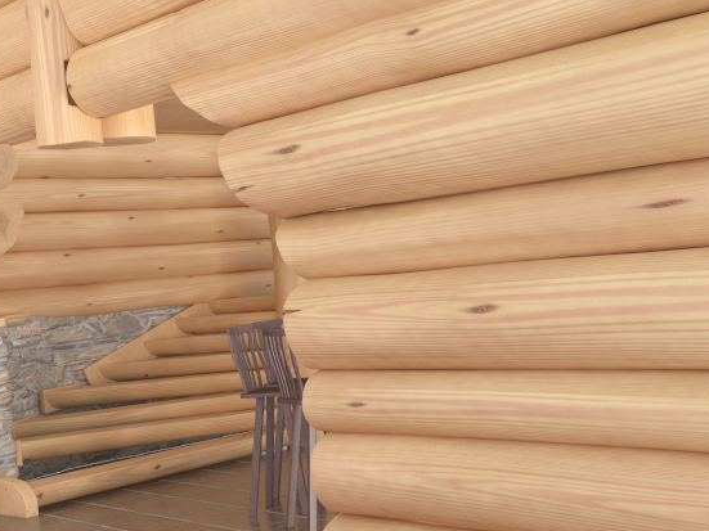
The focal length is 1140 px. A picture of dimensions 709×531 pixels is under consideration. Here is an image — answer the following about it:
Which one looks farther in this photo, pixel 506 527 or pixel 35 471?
pixel 35 471

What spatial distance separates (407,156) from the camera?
193 inches

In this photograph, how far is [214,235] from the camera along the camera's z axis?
12.1 m

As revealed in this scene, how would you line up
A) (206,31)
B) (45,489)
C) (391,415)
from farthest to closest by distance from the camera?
1. (45,489)
2. (206,31)
3. (391,415)

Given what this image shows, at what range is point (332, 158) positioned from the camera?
5265 mm

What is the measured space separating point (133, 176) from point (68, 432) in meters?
2.78

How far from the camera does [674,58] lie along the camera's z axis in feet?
12.7

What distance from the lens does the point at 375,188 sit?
5.21 m

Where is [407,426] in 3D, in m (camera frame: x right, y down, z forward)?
(0.24, 0.72, 5.13)

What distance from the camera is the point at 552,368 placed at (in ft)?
15.0

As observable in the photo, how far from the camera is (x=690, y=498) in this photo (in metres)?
3.96

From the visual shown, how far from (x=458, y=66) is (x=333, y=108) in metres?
0.76

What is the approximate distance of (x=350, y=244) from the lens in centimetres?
543

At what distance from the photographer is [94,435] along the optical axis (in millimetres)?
9901

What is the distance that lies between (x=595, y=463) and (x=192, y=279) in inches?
316

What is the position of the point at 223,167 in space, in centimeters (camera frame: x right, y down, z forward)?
(-67, -50, 593)

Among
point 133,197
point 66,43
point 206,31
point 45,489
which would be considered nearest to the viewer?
point 206,31

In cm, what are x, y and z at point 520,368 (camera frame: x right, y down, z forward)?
(69, 43, 470)

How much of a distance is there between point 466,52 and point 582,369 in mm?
1411

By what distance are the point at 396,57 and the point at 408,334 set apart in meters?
1.23

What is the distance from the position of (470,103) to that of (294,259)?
59.7 inches

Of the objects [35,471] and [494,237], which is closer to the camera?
[494,237]

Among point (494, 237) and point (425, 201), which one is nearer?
point (494, 237)
